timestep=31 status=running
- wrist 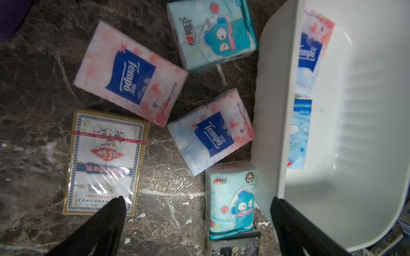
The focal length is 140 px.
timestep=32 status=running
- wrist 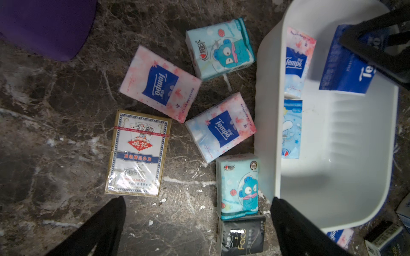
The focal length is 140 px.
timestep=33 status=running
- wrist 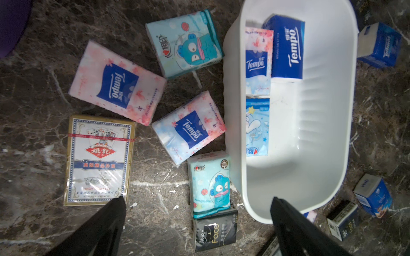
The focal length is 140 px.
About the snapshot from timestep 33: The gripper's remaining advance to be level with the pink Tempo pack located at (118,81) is 7.7 cm.
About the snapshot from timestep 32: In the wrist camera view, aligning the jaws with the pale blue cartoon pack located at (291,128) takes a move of 11.5 cm to the right and 0.2 cm up.
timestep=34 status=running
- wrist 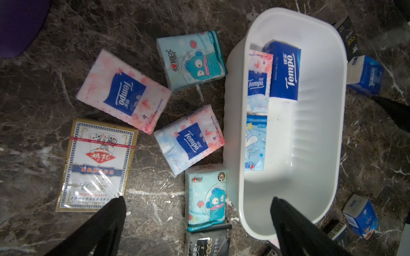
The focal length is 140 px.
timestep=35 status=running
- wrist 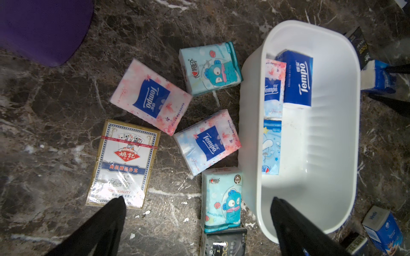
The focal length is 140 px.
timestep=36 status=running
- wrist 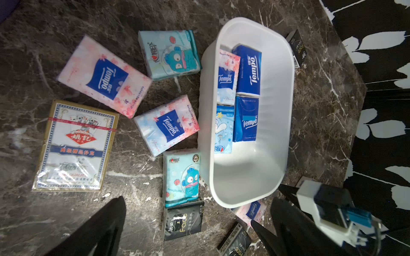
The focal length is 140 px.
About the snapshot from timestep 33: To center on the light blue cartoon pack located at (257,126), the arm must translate right.
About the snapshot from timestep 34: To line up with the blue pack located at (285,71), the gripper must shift right.
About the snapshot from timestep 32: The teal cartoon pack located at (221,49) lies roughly 14.9 cm from the fingertips.
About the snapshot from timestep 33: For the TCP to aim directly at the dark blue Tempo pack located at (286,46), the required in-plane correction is 10.8 cm to the right and 8.8 cm up.
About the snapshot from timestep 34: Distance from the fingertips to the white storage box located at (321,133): 22.5 cm.
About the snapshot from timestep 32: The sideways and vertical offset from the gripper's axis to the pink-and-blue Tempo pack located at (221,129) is 2.3 cm to the right and 0.7 cm up.
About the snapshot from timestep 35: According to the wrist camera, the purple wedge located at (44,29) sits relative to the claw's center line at 10.1 cm up.
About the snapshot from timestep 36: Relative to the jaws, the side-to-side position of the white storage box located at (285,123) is 15.2 cm to the right.
